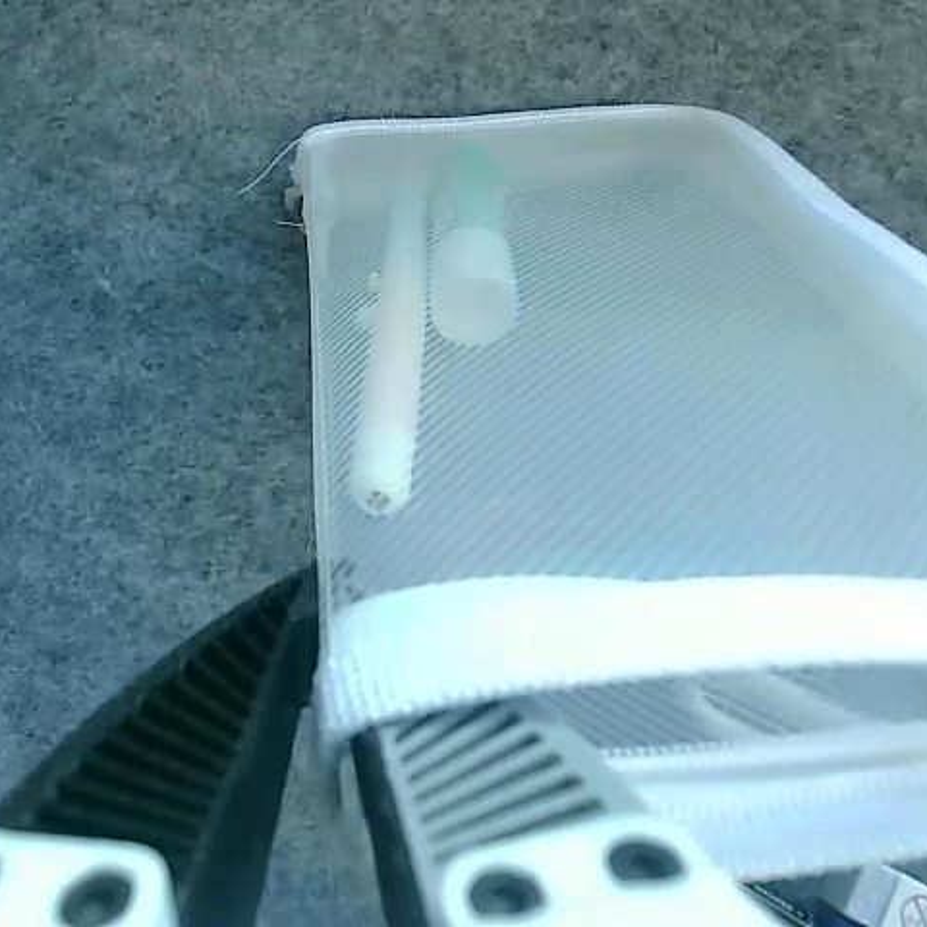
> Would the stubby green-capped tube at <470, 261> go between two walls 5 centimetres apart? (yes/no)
Yes
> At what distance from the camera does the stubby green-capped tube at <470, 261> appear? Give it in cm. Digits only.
27.3
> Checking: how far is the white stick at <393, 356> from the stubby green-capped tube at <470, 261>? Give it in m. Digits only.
0.045
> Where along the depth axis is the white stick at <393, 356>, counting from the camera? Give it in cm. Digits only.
25.4
